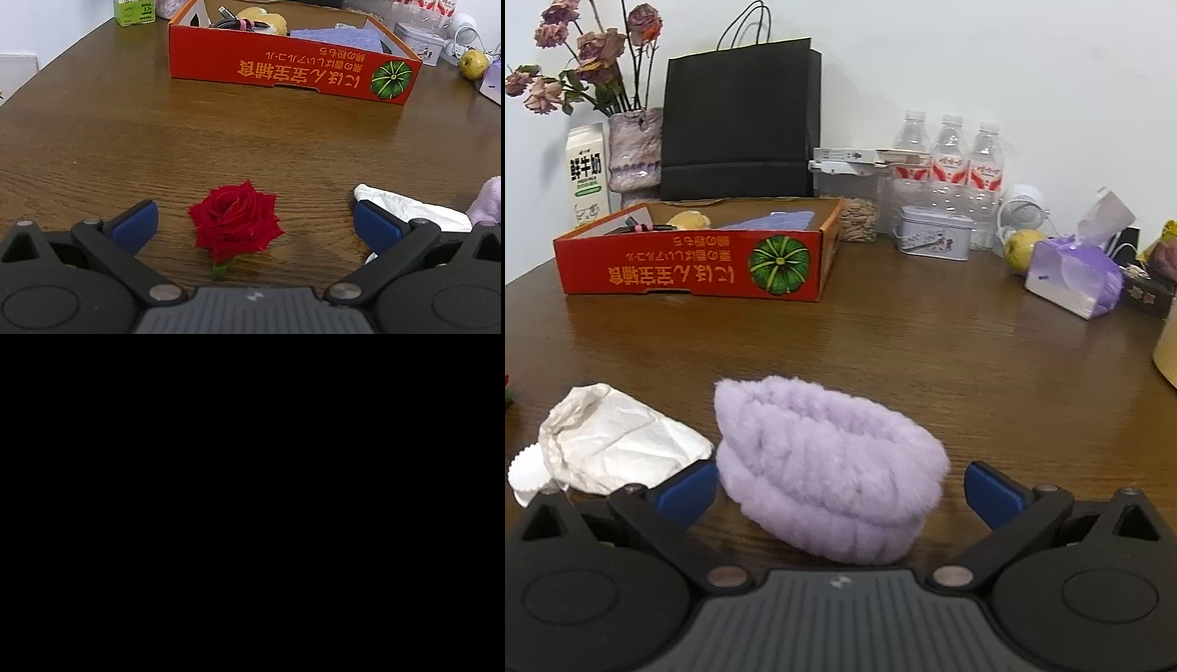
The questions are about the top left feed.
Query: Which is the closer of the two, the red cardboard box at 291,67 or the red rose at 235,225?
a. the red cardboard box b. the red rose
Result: b
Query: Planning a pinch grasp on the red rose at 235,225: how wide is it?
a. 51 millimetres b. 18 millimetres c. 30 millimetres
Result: a
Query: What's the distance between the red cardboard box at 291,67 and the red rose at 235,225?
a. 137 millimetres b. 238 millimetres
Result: b
